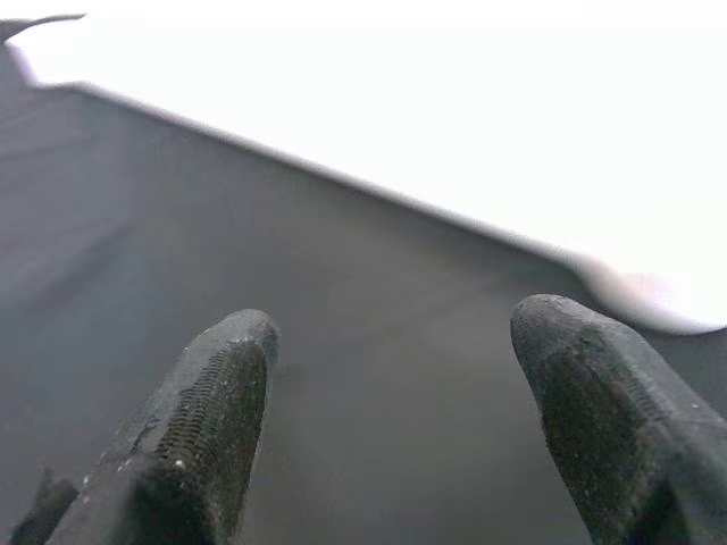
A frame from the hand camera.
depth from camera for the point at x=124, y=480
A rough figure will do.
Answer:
6cm
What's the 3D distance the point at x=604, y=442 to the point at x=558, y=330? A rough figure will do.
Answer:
2cm
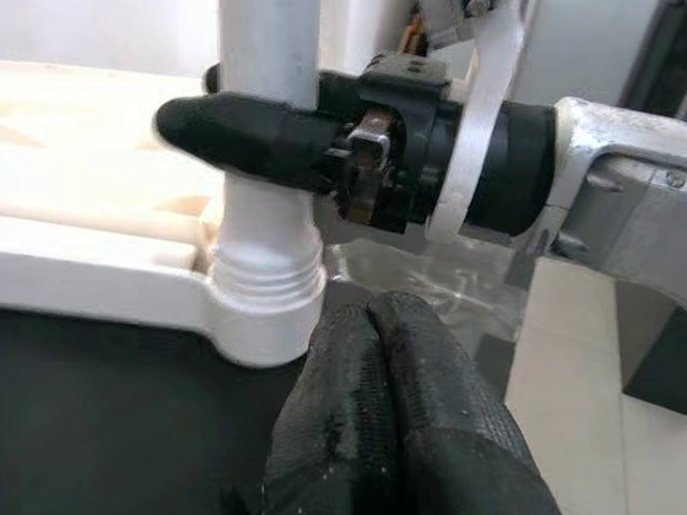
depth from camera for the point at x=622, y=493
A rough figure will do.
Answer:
96cm
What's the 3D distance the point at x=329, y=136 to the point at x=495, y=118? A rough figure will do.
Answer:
5cm
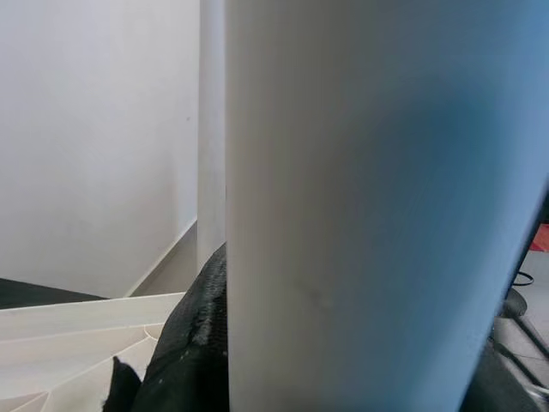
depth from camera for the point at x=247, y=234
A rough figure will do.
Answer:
6cm
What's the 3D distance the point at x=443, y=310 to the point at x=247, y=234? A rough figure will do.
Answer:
4cm
